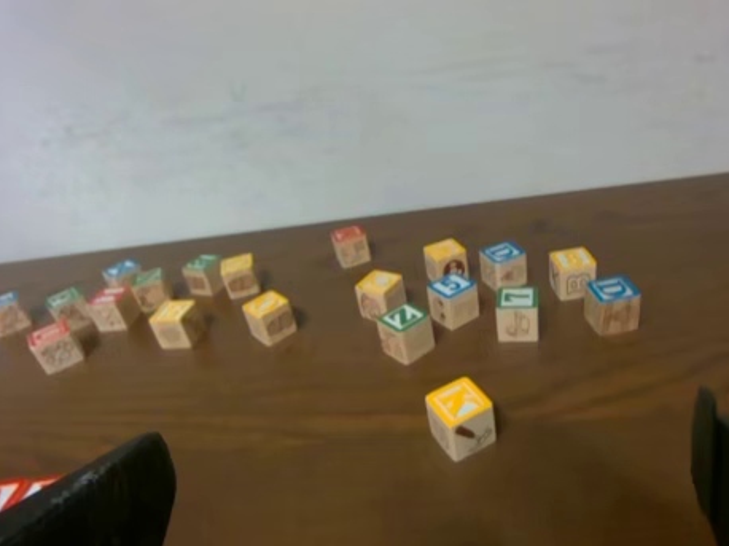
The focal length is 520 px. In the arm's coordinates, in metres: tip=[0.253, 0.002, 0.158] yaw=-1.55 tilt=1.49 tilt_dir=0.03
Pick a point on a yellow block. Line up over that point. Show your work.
Yellow block: at (456, 400)
Where the gripper would land: below the picture
Error right in the picture ≈ 0.001 m
Error up in the picture ≈ 0.169 m
Picture right, in the arm's axes = (cos(yaw), sin(yaw)) = (cos(-1.55), sin(-1.55)) = (0.021, -1.000)
Picture up, in the arm's axes = (-sin(yaw), cos(yaw)) = (1.000, 0.021)
Move = error right × picture right + error up × picture up = 0.001 × (0.021, -1.000) + 0.169 × (1.000, 0.021) = (0.169, 0.003) m
Target = tip + move = (0.253, 0.002) + (0.169, 0.003) = (0.422, 0.005) m
Length of the move = √(0.169² + 0.003²) = 0.169 m
Lined up before the move (within 0.02 m)? 0.169 ≥ 0.02, so no
